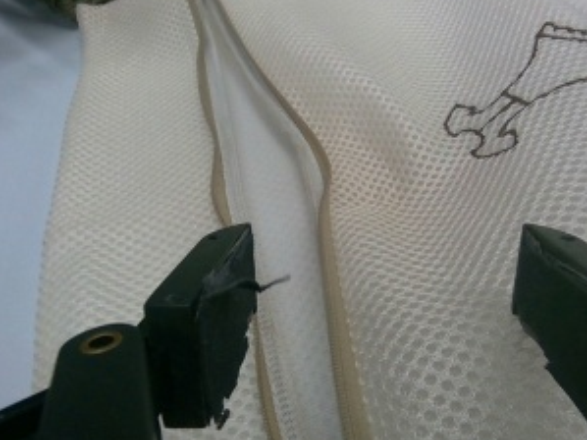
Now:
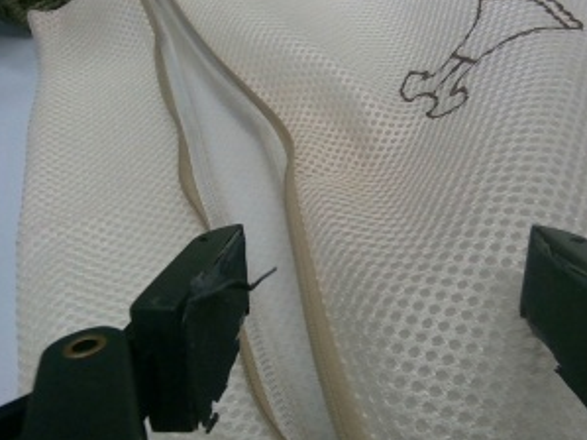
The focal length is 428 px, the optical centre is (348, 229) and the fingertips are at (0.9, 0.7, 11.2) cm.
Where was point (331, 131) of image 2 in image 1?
[370, 159]
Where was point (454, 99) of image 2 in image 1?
[502, 140]
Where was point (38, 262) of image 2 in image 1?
[62, 265]
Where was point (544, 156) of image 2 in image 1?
out of view
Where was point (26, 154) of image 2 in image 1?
[60, 149]
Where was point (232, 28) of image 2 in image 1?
[278, 41]
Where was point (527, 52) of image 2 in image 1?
[585, 101]
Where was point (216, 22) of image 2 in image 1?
[263, 33]
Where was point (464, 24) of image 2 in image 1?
[518, 61]
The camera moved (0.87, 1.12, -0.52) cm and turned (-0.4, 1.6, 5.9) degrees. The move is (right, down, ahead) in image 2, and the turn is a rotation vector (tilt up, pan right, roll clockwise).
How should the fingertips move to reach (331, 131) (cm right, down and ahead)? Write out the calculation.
Same point in image 1: (370, 159)
Lens distortion: small
With the camera's turn undone = (370, 159) rotated by (0.4, -1.6, -5.9) degrees = (351, 155)
Parallax in y = 155 − 131 = 24 px
Pixels from centre = 155 − 229 = -74 px
Depth = (focal length × move down − pixels from centre × move ahead) ÷ parallax = (428 × 1.12 − (-74) × (-0.52)) ÷ 24 = (479.36 − 38.48) ÷ 24 = 440.88 ÷ 24 = 18.4 cm
Right of the camera = (x − centre x) × depth ÷ focal length = (331 − 348) × 18.4 ÷ 428 = -0.7 cm
Down from the camera = (y − centre y) × depth ÷ focal length = (131 − 229) × 18.4 ÷ 428 = -4.2 cm
From the fingertips = (right, down, depth) − fingertips = (-0.7, -4.2, 18.4) − (0.9, 0.7, 11.2) = (-1.6, -4.9, 7.2) cm
Between the fingers? no
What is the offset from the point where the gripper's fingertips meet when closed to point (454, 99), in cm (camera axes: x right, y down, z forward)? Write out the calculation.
Same point in image 1: (502, 140)
Lens distortion: small
With the camera's turn undone = (502, 140) rotated by (0.4, -1.6, -5.9) degrees = (479, 123)
Parallax in x = 479 − 454 = 25 px
Pixels from centre = 479 − 348 = 131 px
Depth = (focal length × move right − pixels from centre × move ahead) ÷ parallax = (428 × 0.87 − 131 × (-0.52)) ÷ 25 = (372.36 − (-68.12)) ÷ 25 = 440.48 ÷ 25 = 17.6 cm
Right of the camera = (x − centre x) × depth ÷ focal length = (454 − 348) × 17.6 ÷ 428 = 4.4 cm
Down from the camera = (y − centre y) × depth ÷ focal length = (99 − 229) × 17.6 ÷ 428 = -5.3 cm
From the fingertips = (right, down, depth) − fingertips = (4.4, -5.3, 17.6) − (0.9, 0.7, 11.2) = (3.5, -6.0, 6.4) cm
Between the fingers? no
